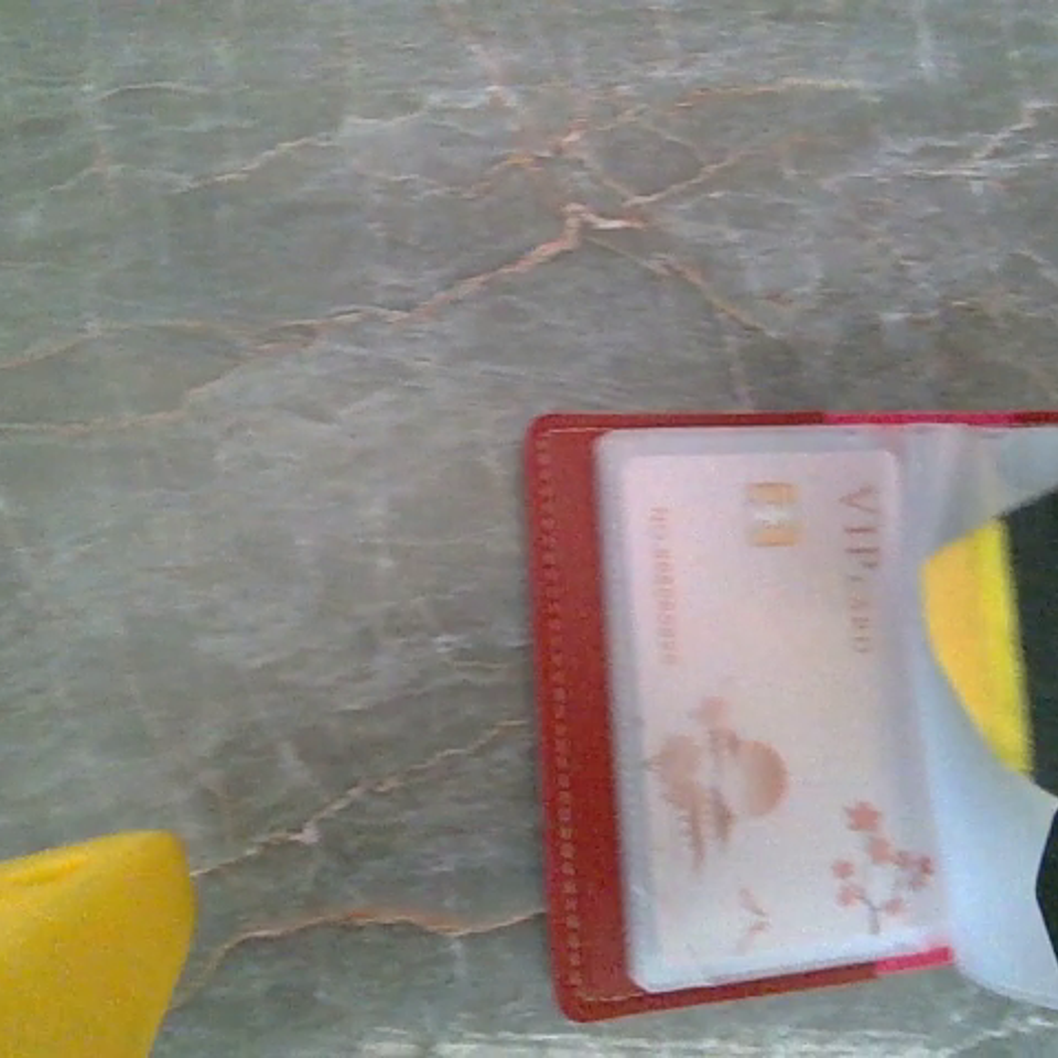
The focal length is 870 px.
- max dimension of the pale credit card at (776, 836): 3.7 in.
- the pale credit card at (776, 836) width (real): 2.1 in.
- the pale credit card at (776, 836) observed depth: 5.8 in.
